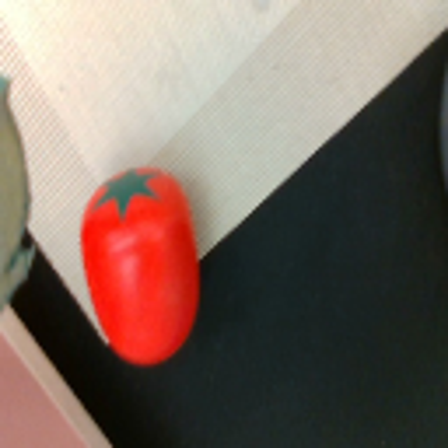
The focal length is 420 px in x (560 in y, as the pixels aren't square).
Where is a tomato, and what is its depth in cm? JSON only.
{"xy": [141, 260], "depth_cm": 16.2}
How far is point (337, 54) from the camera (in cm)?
18.0
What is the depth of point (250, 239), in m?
0.20
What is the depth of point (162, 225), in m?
0.16
